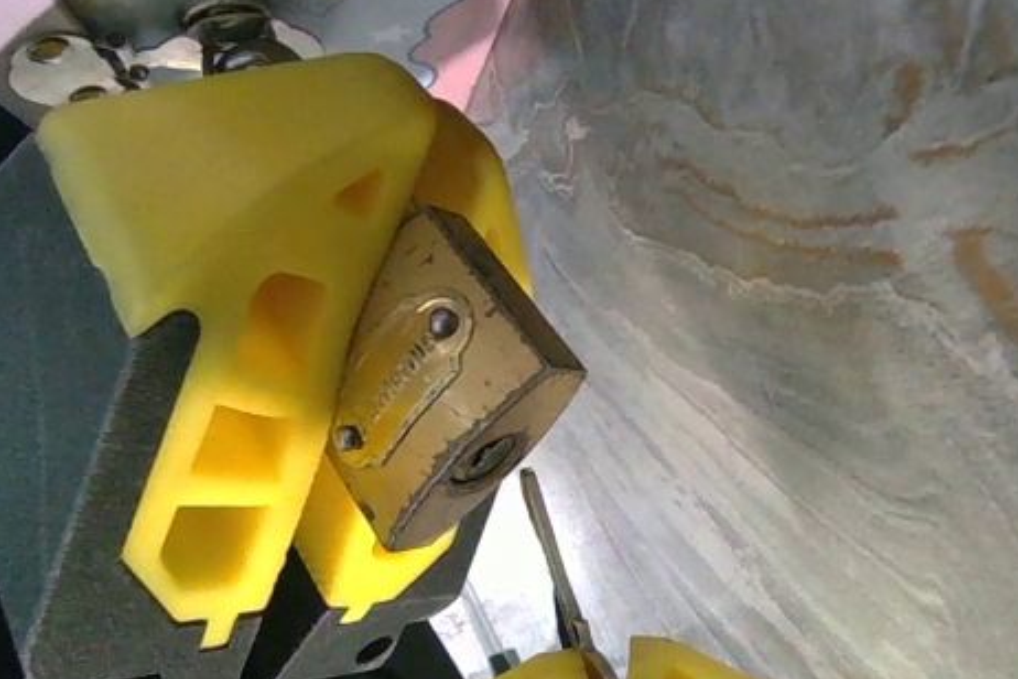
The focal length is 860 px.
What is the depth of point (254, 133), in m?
0.090
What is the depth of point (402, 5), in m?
0.127
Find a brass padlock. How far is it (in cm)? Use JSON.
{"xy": [437, 382], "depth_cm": 9.1}
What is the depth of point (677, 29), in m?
0.087
